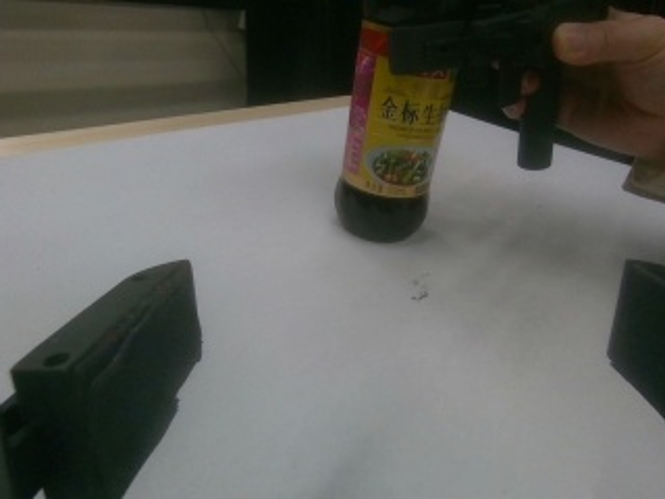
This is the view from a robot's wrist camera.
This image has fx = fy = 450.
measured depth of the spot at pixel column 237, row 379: 7.7 inches
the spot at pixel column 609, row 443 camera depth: 7.3 inches
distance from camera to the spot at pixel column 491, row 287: 10.9 inches
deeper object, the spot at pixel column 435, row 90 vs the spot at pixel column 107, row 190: The spot at pixel column 107, row 190
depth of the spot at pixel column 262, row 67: 60.4 inches
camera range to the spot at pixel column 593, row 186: 18.1 inches
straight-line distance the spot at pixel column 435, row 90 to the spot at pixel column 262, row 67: 55.7 inches
